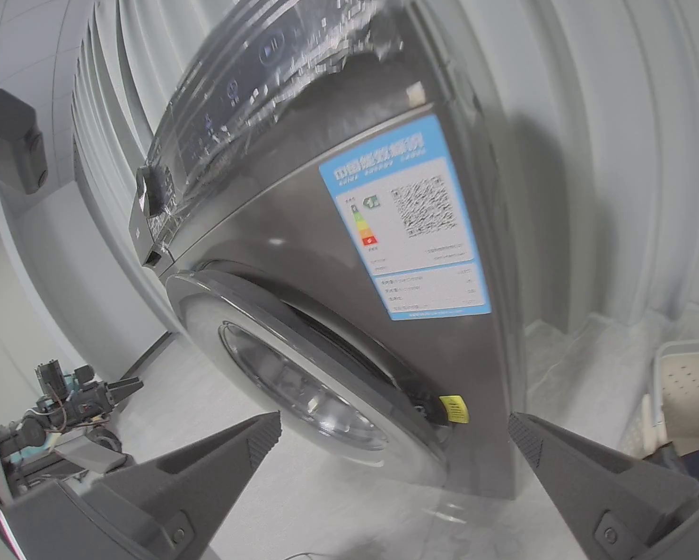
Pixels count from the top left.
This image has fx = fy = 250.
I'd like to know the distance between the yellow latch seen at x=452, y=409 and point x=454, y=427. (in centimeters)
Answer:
Close to 4.3 cm.
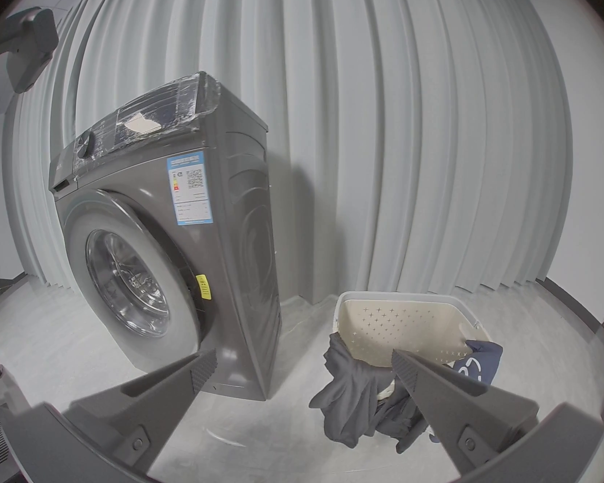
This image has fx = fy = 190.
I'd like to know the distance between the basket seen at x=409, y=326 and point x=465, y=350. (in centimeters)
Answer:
Close to 18.3 cm.
